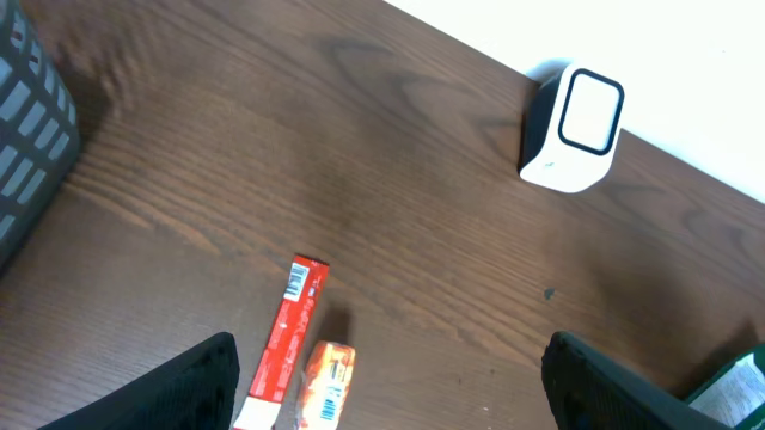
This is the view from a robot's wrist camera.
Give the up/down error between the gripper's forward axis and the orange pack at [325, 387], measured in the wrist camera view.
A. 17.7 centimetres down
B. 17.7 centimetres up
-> A.
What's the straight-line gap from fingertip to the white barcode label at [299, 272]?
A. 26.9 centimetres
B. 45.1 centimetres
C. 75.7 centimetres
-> A.
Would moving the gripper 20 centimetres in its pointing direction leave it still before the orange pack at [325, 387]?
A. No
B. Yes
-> A.
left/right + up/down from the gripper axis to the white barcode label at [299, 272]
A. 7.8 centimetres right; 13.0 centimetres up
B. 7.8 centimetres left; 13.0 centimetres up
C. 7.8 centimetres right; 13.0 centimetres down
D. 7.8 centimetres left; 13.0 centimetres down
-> D.
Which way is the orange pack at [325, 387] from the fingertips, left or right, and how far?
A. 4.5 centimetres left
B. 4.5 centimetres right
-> A.
